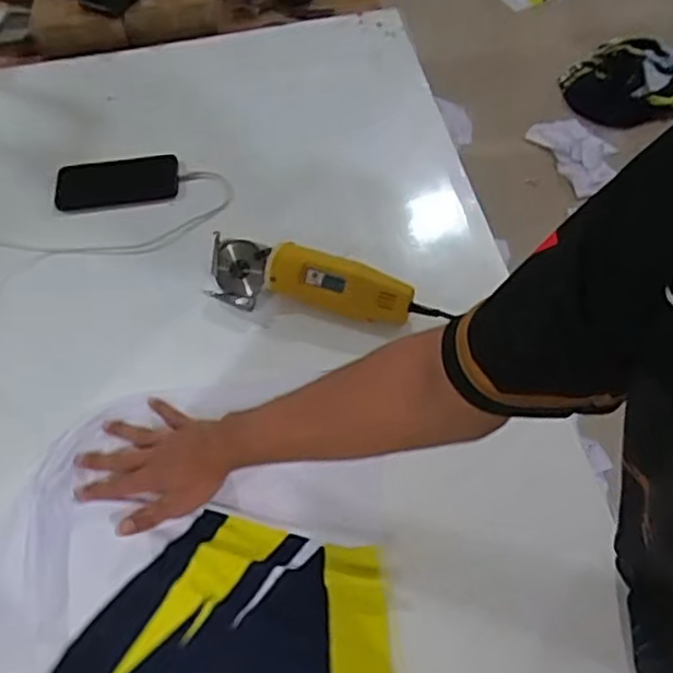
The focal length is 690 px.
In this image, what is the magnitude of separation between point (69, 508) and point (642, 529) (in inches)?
20.59

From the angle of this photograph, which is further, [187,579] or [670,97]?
[670,97]

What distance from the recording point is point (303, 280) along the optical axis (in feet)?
2.557

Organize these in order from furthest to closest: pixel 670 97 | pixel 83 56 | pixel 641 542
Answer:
pixel 670 97
pixel 83 56
pixel 641 542

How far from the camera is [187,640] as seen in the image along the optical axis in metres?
0.625

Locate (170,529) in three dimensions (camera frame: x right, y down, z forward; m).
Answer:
(-0.161, 0.187, 0.673)

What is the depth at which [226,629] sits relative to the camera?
0.627 metres

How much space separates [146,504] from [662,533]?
470 millimetres

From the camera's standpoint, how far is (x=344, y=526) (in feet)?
2.173

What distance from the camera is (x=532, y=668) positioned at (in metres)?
0.594

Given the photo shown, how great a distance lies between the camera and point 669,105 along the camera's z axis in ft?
6.447

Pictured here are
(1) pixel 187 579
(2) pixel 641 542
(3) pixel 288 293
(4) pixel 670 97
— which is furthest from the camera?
(4) pixel 670 97

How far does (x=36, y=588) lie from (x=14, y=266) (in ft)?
1.359

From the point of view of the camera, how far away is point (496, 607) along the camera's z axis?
62.0cm

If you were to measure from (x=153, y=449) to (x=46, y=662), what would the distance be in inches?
8.10

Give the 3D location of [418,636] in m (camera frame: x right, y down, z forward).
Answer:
(0.072, 0.263, 0.608)

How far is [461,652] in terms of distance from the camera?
601mm

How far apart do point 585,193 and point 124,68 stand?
1.250 m

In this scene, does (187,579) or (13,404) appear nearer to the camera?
(187,579)

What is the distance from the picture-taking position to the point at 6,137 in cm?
105.5

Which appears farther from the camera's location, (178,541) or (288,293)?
(288,293)

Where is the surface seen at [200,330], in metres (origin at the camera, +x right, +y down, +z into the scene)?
(-0.161, -0.007, 0.819)

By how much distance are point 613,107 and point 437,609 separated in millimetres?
1771
